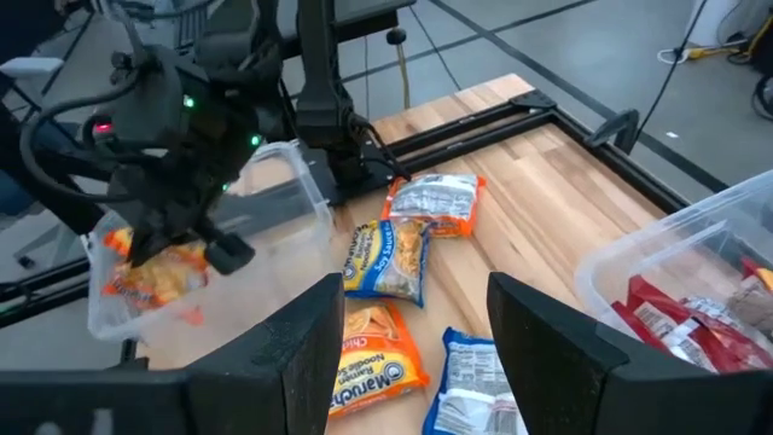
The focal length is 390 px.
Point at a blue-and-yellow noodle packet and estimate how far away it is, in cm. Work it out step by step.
Location: (384, 265)
Opposite edges: (348, 257), (425, 263)
Apparent size = √((425 − 348)² + (263 − 257)²) = 77 px
True size ≈ 9.8 cm
Depth = focal length × true size ÷ apparent size = 390 × 9.8 ÷ 77 = 49.6 cm
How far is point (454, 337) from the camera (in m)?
0.436
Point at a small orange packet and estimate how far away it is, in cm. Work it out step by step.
Location: (379, 366)
Opposite edges: (349, 313), (380, 400)
Apparent size = √((380 − 349)² + (400 − 313)²) = 92 px
True size ≈ 10.1 cm
Depth = focal length × true size ÷ apparent size = 390 × 10.1 ÷ 92 = 42.8 cm
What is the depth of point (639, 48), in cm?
237.7
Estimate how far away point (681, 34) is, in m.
2.409
